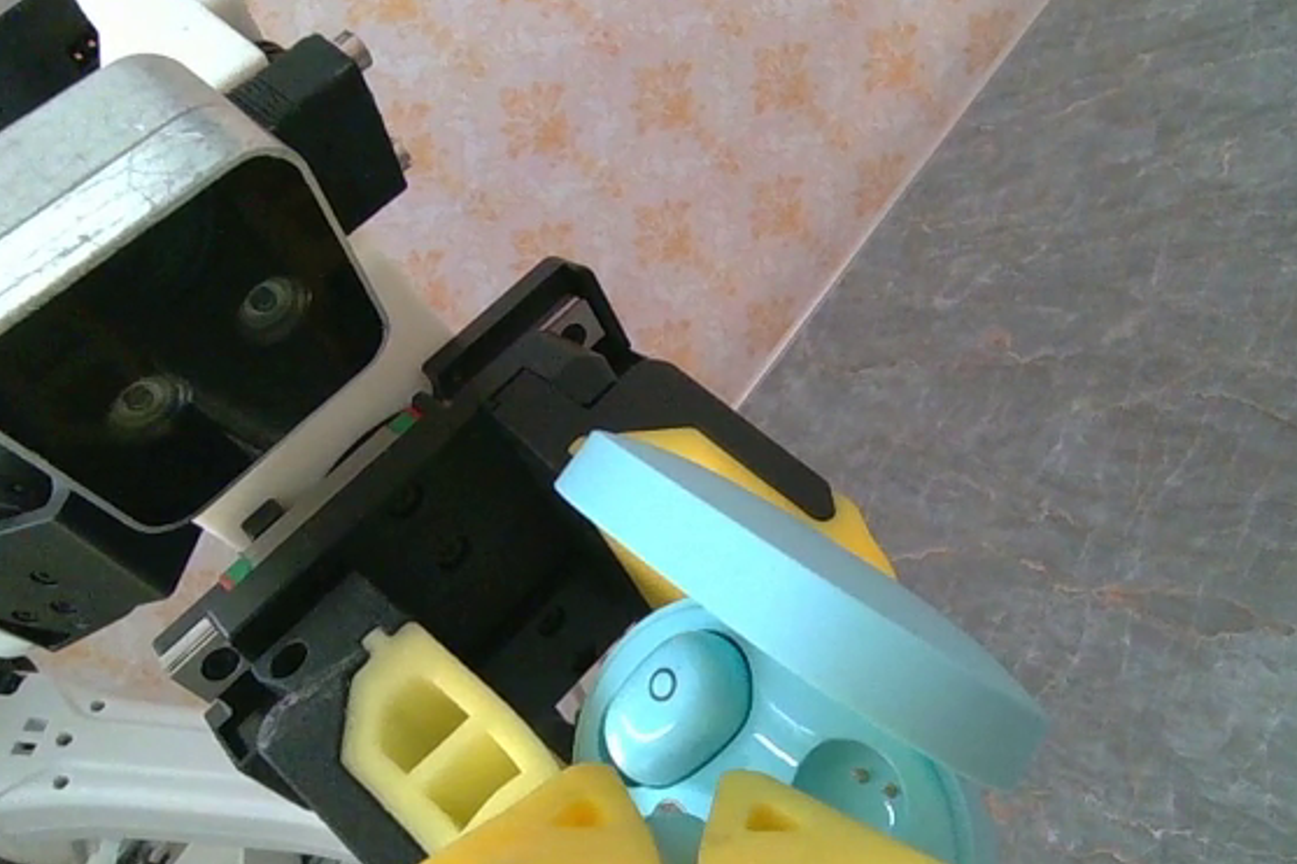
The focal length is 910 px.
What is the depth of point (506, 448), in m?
0.162
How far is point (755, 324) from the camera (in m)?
0.746
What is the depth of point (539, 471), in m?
0.162
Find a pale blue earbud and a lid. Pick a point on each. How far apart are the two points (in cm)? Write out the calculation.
Pale blue earbud: at (678, 709), depth ≈ 11.9 cm
Lid: at (783, 585), depth ≈ 9.5 cm
Offset in the image plane ≈ 2.2 cm
Depth offset = 11.9 − 9.5 = 2.4 cm
Total distance = √(offset in the image plane² + depth offset²) = √(2.2² + 2.4²) = 3.3 cm
